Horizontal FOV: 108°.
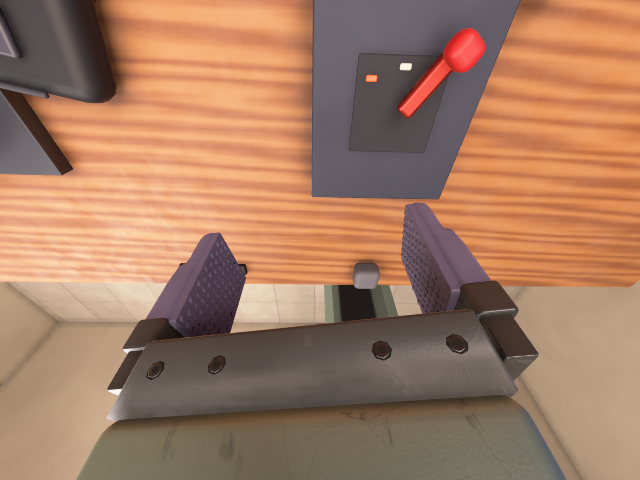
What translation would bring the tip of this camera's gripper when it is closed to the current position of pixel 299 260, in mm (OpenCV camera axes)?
(-35, 34, 298)

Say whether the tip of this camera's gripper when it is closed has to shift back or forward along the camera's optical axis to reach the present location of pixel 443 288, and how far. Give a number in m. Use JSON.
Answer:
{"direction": "back", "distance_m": 0.050}

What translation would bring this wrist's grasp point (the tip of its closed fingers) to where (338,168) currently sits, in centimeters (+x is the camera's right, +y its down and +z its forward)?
(2.3, -8.4, 13.4)

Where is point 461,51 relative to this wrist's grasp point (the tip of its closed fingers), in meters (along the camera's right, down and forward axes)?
(0.102, -0.136, 0.034)

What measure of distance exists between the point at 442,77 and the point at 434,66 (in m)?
0.011

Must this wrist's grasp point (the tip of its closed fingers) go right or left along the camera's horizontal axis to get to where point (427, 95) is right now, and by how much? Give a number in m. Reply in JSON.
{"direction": "right", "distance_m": 0.092}

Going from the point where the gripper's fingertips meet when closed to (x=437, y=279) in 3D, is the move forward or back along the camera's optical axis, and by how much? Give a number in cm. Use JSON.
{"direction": "back", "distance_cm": 4.8}

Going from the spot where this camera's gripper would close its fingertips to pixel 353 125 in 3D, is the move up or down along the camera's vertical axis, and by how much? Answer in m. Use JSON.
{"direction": "up", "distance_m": 0.116}

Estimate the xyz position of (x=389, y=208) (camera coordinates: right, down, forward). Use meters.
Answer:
(0.106, -0.048, 0.359)

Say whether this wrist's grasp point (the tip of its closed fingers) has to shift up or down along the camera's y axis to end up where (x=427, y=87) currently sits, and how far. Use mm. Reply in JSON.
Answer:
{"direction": "up", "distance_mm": 128}

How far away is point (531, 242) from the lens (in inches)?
16.06

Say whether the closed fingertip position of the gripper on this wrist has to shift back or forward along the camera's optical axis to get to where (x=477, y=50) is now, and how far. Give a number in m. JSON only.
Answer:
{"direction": "forward", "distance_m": 0.033}

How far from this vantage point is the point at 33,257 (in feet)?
1.367

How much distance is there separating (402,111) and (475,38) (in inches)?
2.42

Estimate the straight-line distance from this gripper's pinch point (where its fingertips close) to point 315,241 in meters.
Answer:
0.269

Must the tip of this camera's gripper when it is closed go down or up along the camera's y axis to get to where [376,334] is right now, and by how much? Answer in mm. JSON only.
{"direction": "down", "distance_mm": 22}

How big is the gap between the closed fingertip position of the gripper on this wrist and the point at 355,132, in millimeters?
158

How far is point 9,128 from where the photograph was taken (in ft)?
0.854

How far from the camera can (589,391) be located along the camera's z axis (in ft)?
4.349

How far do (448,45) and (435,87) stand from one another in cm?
2.7
